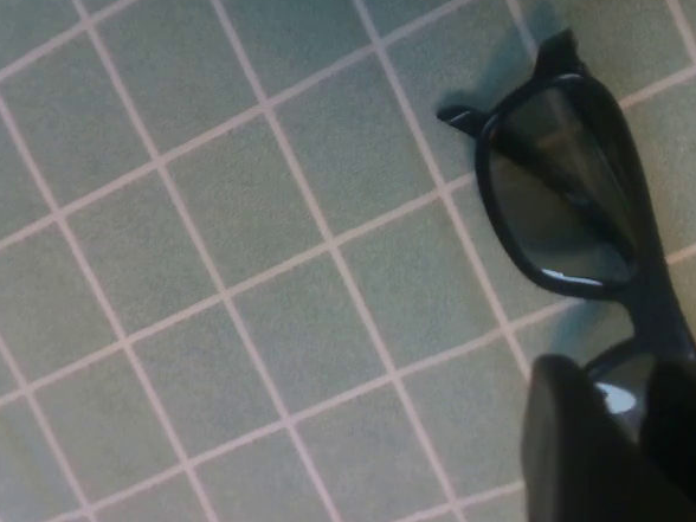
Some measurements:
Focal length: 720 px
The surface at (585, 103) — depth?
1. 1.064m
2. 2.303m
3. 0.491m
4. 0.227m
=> 4
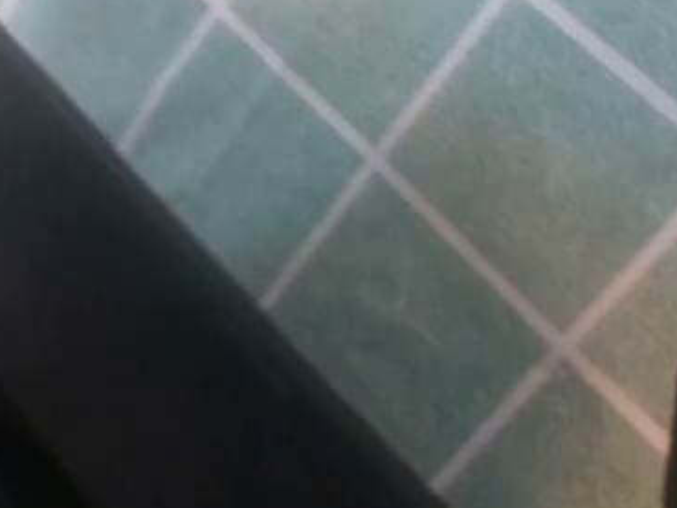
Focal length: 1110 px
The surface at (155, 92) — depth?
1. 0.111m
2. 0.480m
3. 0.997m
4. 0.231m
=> 4
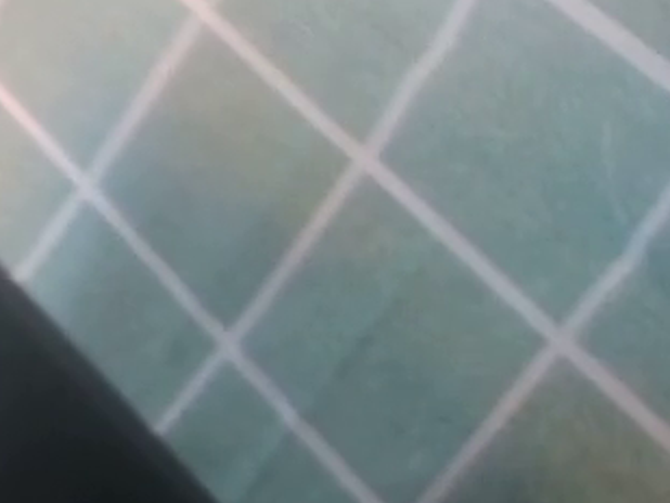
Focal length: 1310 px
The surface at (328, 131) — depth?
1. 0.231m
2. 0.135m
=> 1
